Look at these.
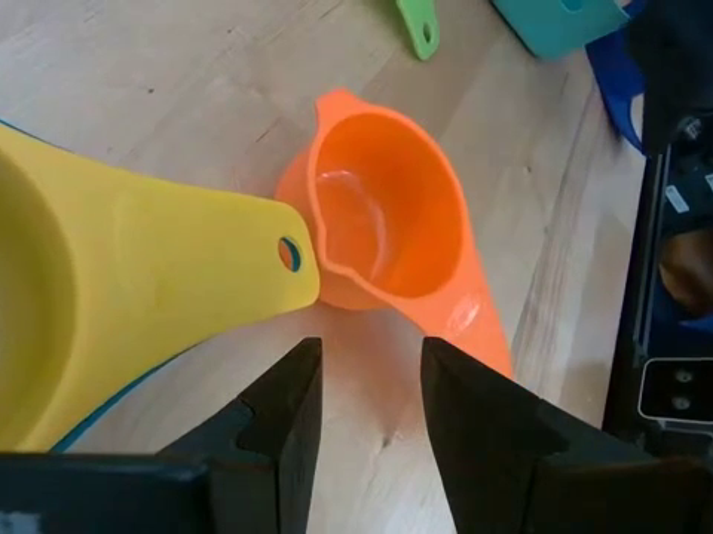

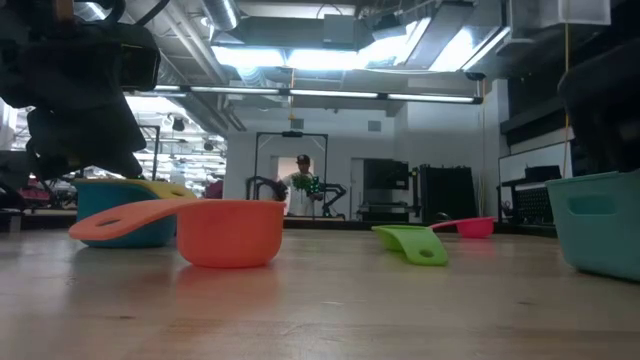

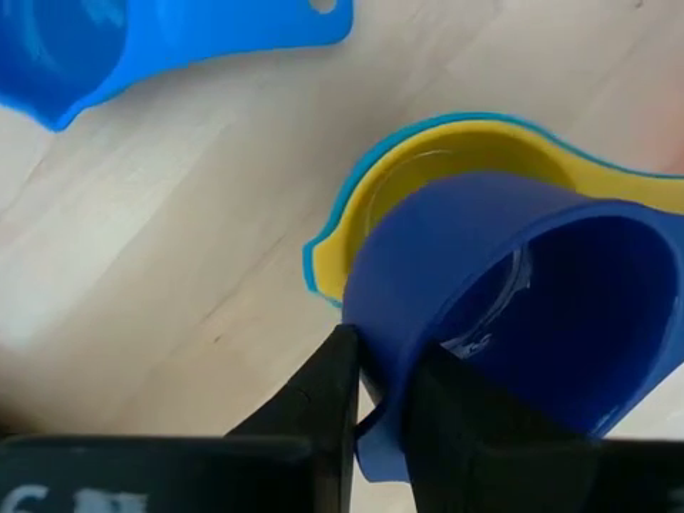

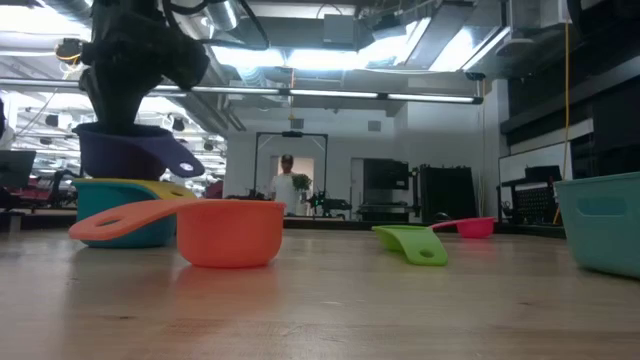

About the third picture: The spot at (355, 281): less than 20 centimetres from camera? Yes.
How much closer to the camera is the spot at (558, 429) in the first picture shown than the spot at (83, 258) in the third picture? 13.4 centimetres.
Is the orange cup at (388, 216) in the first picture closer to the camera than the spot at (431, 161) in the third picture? No.
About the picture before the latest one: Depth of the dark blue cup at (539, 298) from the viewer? 14.0 centimetres.
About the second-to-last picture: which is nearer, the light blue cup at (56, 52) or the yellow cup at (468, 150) The yellow cup.
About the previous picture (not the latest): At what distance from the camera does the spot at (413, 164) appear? 14.2 centimetres.
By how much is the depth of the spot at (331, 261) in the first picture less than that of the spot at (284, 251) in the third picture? 5.9 centimetres.
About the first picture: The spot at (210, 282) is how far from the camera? 10.3 centimetres.
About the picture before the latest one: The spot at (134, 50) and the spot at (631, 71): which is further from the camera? The spot at (631, 71).
